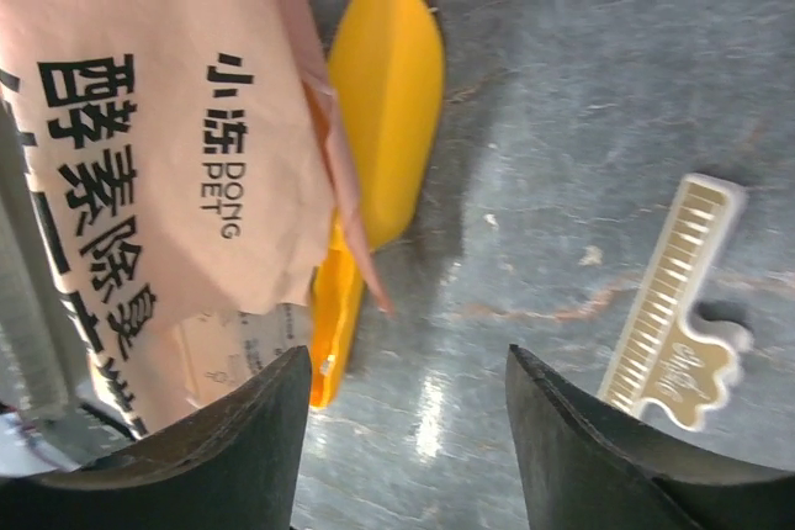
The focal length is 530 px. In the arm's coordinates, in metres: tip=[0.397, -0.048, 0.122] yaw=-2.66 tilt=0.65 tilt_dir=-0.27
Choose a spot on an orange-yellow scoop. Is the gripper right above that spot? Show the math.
Orange-yellow scoop: at (385, 54)
Going straight down, the gripper lands at: (532, 237)
Offset right in the image ≈ -0.062 m
Offset up in the image ≈ 0.076 m
Image right, in the arm's axes = (cos(yaw), sin(yaw)) = (cos(-2.66), sin(-2.66)) = (-0.886, -0.463)
Image up, in the arm's axes = (-sin(yaw), cos(yaw)) = (0.463, -0.886)
Move = offset right * image right + offset up * image up = -0.062 * (-0.886, -0.463) + 0.076 * (0.463, -0.886) = (0.090, -0.039) m
Goal = tip + move = (0.397, -0.048) + (0.090, -0.039) = (0.487, -0.087) m
Distance to move = sqrt(0.090^2 + (-0.039)^2) = 0.098 m
Lined up (within 0.02 m)? 0.098 >= 0.02, so no
